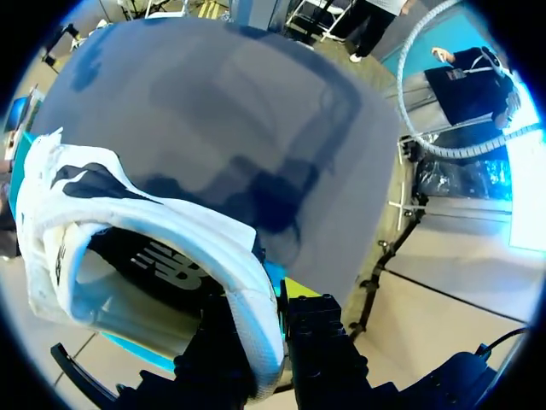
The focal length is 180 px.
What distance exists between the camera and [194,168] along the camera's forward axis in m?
0.362

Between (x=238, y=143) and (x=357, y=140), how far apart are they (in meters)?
0.326

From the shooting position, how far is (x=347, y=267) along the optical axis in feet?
1.471

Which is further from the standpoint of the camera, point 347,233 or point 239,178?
point 347,233

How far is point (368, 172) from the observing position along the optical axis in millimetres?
456

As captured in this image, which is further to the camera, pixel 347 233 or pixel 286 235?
pixel 347 233

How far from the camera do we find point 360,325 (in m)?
1.350

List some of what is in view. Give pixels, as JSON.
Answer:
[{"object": "dark insole", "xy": [163, 266]}]

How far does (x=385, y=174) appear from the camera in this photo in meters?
0.471

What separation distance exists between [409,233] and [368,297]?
74.0cm

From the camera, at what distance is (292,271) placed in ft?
1.359

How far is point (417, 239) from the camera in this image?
4.022 feet

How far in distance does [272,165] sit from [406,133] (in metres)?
1.801

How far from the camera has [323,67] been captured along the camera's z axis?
0.417 m

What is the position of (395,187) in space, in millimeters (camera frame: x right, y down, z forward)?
(1195, -211, 1438)

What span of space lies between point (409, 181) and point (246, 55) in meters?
1.906

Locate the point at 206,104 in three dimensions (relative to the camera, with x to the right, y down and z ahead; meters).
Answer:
(-0.156, -0.249, 0.358)
